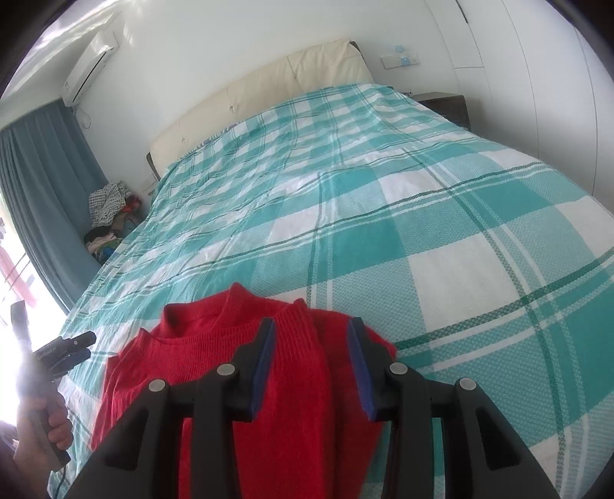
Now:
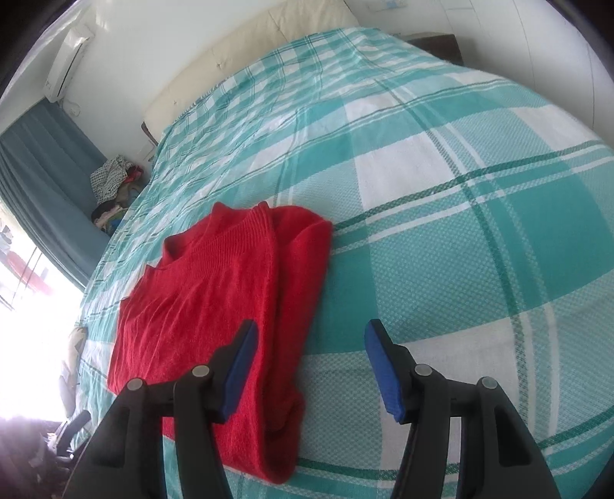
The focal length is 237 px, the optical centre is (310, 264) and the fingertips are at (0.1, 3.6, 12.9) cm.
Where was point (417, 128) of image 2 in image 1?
[472, 226]
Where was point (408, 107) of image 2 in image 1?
[454, 194]
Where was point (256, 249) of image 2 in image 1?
[299, 366]
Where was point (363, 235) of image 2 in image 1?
[428, 361]
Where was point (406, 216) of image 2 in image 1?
[475, 342]
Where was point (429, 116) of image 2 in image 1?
[481, 211]
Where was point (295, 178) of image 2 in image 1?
[333, 270]
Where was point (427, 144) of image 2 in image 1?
[487, 250]
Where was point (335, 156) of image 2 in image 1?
[383, 250]
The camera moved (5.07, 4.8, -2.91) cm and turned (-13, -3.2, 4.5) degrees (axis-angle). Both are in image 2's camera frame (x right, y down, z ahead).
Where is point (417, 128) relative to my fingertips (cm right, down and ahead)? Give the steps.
Match in image 1: (472, 226)
Lens distortion: too large to triangulate
Estimated depth ≈ 18.8 cm
Right of the camera ≈ 10.6 cm
Down from the camera ≈ -13.5 cm
Offset = (right, down, depth) - fingertips = (10.6, -13.5, 18.8) - (0.1, 3.6, 12.9) = (10.5, -17.1, 5.9) cm
If I closed now, would that point be between the fingertips? no
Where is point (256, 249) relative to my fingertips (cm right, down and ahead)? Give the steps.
Match in image 1: (299, 366)
Lens distortion: small
Without the rotation = (299, 366) rotated by (13, 3.2, -4.5) degrees = (318, 307)
Parallax in x = 318 - 256 = 62 px
Pixels from centre = 318 - 310 = 8 px
Depth = (focal length × move right - pixels from centre × move ahead) / parallax = (237 × 5.07 - 8 × (-2.91)) / 62 = (1201.59 - (-23.28)) / 62 = 1224.87 / 62 = 19.8 cm
Right of the camera = (x - centre x) × depth / focal length = (256 - 310) × 19.8 / 237 = -4.5 cm
Down from the camera = (y - centre y) × depth / focal length = (249 - 264) × 19.8 / 237 = -1.3 cm
Offset = (right, down, depth) - fingertips = (-4.5, -1.3, 19.8) - (0.1, 3.6, 12.9) = (-4.6, -4.9, 6.9) cm
If I closed now, would that point be between the fingertips? no
